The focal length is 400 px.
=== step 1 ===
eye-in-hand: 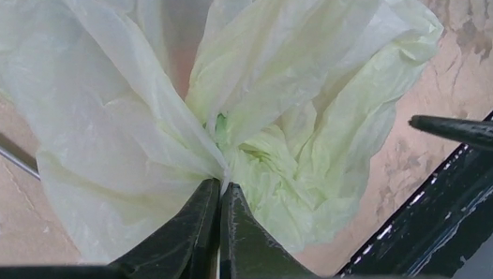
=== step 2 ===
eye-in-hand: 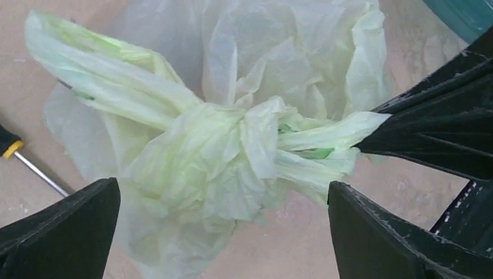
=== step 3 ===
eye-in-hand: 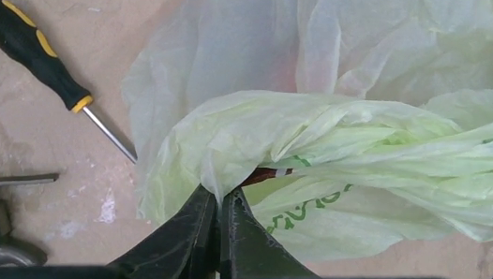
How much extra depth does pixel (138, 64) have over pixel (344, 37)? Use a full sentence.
The additional distance from the camera to pixel (138, 64), beyond pixel (344, 37), is 121mm.
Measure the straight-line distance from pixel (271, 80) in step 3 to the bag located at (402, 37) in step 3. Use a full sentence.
The distance from pixel (271, 80) in step 3 to the bag located at (402, 37) in step 3 is 120mm.
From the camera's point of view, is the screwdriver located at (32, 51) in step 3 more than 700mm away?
no
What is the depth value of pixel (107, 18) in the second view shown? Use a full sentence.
The estimated depth of pixel (107, 18) in the second view shown from the camera is 339mm.
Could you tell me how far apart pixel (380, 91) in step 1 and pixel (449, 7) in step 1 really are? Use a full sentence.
The Euclidean distance from pixel (380, 91) in step 1 to pixel (449, 7) in step 1 measures 212mm.
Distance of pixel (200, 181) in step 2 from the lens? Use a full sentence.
Seen from the camera, pixel (200, 181) in step 2 lies at a depth of 194mm.
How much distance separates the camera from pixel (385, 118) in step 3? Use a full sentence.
As far as I can tell, pixel (385, 118) in step 3 is 137mm from the camera.
